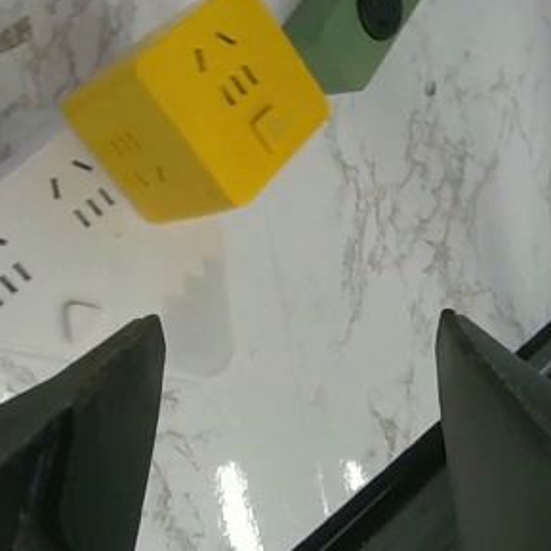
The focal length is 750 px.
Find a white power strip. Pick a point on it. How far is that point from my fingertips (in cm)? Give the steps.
Where the fingertips would meet: at (296, 327), depth ~ 14.9 cm
White power strip: at (40, 260), depth ~ 26.1 cm
Forward = object depth - fingertip depth = 26.1 - 14.9 = 11.2 cm
Right of the fingertips ~ -9.0 cm
Down from the fingertips ~ -0.9 cm
Distance = sqrt(forward**2 + right**2 + down**2) = sqrt(11.2**2 + (-9.0)**2 + (-0.9)**2) = 14.4 cm
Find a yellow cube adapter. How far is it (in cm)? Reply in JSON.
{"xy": [203, 111], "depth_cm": 23.8}
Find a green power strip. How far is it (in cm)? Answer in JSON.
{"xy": [346, 21], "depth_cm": 37.6}
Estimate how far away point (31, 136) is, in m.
0.29
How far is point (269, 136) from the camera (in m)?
0.25
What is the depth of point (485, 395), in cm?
10.3
